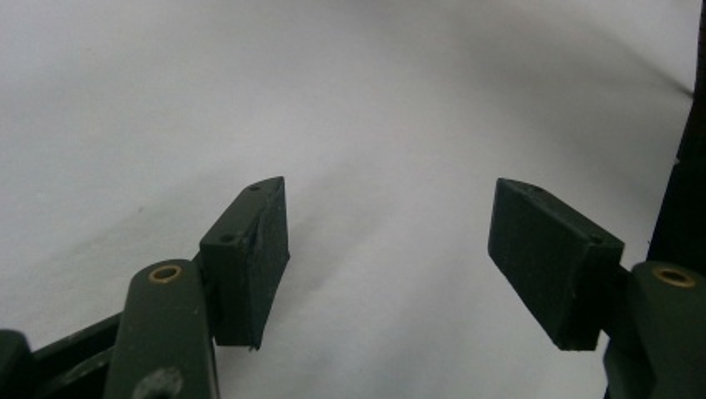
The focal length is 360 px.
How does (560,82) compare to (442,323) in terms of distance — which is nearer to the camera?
(442,323)

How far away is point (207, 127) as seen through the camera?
13.9cm

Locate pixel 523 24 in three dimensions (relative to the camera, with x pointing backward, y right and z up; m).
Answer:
(-0.246, 0.117, 0.121)

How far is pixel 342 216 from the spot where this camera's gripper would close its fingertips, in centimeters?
3.7

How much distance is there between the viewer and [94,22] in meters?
0.138

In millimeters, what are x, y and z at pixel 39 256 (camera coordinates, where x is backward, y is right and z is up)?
(-106, -93, -17)

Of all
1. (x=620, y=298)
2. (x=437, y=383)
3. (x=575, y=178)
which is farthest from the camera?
(x=575, y=178)

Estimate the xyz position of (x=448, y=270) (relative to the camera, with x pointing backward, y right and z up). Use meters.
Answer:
(-0.154, 0.041, -0.030)

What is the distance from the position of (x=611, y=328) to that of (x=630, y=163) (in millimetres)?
212

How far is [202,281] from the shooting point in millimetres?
67

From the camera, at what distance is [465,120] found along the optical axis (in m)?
0.191

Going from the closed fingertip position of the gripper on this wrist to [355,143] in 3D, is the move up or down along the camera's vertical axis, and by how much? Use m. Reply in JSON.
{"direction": "up", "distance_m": 0.027}

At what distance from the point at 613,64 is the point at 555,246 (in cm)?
27.2

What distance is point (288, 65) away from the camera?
0.163 meters

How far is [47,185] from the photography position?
0.113 metres

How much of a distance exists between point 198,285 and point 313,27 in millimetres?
151

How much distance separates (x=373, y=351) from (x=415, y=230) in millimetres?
53

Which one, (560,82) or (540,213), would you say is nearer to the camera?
(540,213)

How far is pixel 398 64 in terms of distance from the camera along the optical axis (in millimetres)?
189

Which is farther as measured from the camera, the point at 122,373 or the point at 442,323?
the point at 442,323

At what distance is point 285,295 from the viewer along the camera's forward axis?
12.7 centimetres

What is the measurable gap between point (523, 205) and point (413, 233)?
68 millimetres

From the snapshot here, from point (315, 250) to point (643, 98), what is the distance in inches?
11.13

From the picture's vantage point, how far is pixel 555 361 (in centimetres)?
15.6

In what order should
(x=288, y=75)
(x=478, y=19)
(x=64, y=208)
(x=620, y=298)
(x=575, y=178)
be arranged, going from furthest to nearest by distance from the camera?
(x=478, y=19) → (x=575, y=178) → (x=288, y=75) → (x=64, y=208) → (x=620, y=298)

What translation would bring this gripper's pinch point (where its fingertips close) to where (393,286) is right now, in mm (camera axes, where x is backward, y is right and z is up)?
(-31, 6, -32)

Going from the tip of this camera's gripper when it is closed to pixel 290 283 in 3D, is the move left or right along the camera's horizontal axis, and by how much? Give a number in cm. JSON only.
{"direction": "left", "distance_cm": 3.2}
